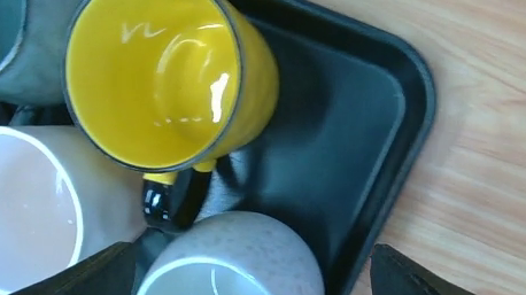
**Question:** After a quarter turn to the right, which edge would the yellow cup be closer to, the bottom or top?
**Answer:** Top.

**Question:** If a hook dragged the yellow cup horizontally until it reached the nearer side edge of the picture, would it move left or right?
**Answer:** Left.

